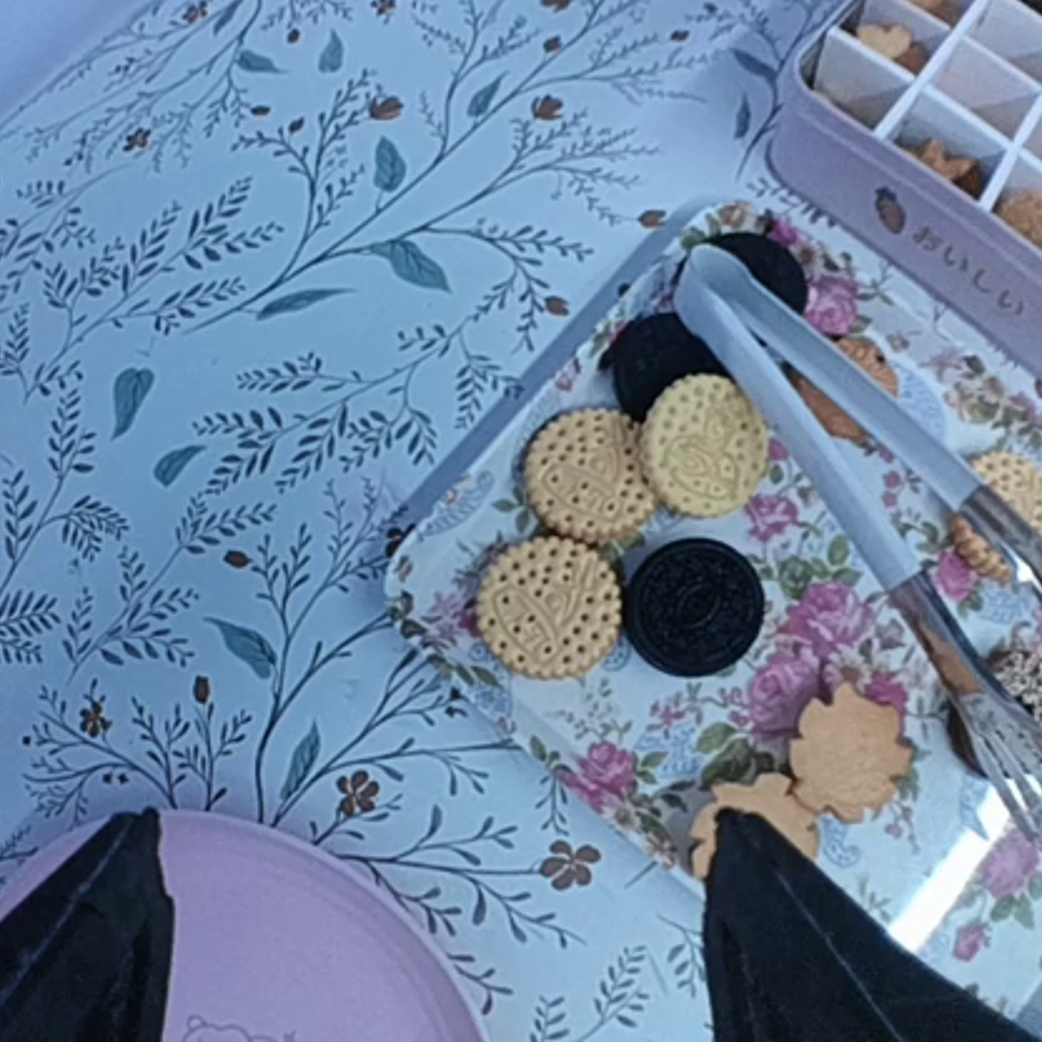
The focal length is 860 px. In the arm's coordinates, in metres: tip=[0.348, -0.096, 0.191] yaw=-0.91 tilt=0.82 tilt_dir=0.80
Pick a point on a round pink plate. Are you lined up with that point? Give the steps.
Round pink plate: at (294, 948)
Spot straight below the gripper: (516, 785)
Gap right in the picture: about -0.075 m
Gap up in the picture: about -0.059 m
Picture right, in the arm's axes = (cos(yaw), sin(yaw)) = (cos(-0.91), sin(-0.91)) = (0.614, -0.790)
Picture up, in the arm's axes = (-sin(yaw), cos(yaw)) = (0.790, 0.614)
Move = gap right * picture right + gap up * picture up = -0.075 * (0.614, -0.790) + (-0.059) * (0.790, 0.614) = (-0.093, 0.023) m
Goal = tip + move = (0.348, -0.096) + (-0.093, 0.023) = (0.255, -0.073) m
Length of the move = sqrt((-0.093)^2 + 0.023^2) = 0.096 m
Lined up (within 0.02 m)? 0.096 >= 0.02, so no
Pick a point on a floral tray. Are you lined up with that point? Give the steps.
Floral tray: at (637, 740)
Spot straight below the gripper: (516, 785)
Gap right in the picture: about 0.040 m
Gap up in the picture: about 0.014 m
Picture right, in the arm's axes = (cos(yaw), sin(yaw)) = (cos(-0.91), sin(-0.91)) = (0.614, -0.790)
Picture up, in the arm's axes = (-sin(yaw), cos(yaw)) = (0.790, 0.614)
Move = gap right * picture right + gap up * picture up = 0.040 * (0.614, -0.790) + 0.014 * (0.790, 0.614) = (0.036, -0.023) m
Goal = tip + move = (0.348, -0.096) + (0.036, -0.023) = (0.384, -0.119) m
Length of the move = sqrt(0.036^2 + (-0.023)^2) = 0.043 m
Lined up (within 0.02 m)? 0.043 >= 0.02, so no
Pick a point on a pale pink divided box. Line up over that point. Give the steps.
Pale pink divided box: at (983, 96)
Spot straight below the gripper: (516, 785)
Gap right in the picture: about 0.212 m
Gap up in the picture: about 0.250 m
Picture right, in the arm's axes = (cos(yaw), sin(yaw)) = (cos(-0.91), sin(-0.91)) = (0.614, -0.790)
Picture up, in the arm's axes = (-sin(yaw), cos(yaw)) = (0.790, 0.614)
Move = gap right * picture right + gap up * picture up = 0.212 * (0.614, -0.790) + 0.250 * (0.790, 0.614) = (0.328, -0.014) m
Goal = tip + move = (0.348, -0.096) + (0.328, -0.014) = (0.676, -0.110) m
Length of the move = sqrt(0.328^2 + (-0.014)^2) = 0.328 m
Lined up to begin with (within 0.02 m)? 0.328 >= 0.02, so no
